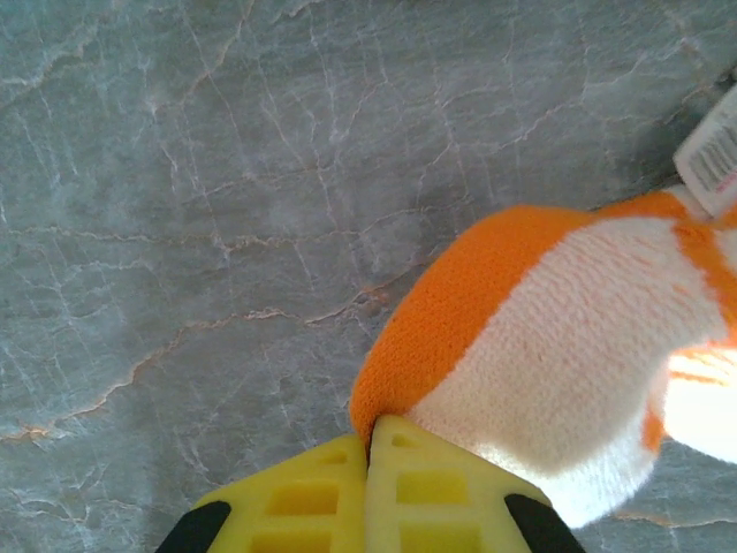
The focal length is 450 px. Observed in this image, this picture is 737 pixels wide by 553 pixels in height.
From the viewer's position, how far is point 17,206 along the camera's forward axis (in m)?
0.181

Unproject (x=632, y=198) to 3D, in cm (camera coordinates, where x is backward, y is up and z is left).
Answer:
(-13.3, 2.3, -8.0)

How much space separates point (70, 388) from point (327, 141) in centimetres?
14.9

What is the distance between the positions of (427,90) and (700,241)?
90 millimetres

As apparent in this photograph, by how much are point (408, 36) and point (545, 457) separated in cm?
12.9

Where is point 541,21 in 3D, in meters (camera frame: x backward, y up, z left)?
(-0.138, 0.079, -0.055)

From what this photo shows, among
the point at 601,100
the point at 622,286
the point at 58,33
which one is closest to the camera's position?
the point at 622,286

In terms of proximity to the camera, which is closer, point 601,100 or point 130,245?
point 601,100

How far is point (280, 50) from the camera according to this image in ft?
0.504

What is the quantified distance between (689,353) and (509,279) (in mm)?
39

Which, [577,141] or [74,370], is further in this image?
[74,370]

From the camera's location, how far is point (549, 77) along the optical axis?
140 millimetres

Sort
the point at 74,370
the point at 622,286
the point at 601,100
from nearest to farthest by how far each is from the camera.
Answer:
the point at 622,286, the point at 601,100, the point at 74,370

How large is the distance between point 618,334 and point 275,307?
0.114 m

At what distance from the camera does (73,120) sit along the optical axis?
171 mm

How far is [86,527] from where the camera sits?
198 mm

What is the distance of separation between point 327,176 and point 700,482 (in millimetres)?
162

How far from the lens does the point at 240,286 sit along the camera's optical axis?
16.9 centimetres

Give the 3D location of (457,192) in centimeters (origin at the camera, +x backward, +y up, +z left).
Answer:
(-15.0, 2.8, -3.1)

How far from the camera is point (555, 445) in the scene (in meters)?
0.093

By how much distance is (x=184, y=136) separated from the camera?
0.164m

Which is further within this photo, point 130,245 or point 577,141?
point 130,245

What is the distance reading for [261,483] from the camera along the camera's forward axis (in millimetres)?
66
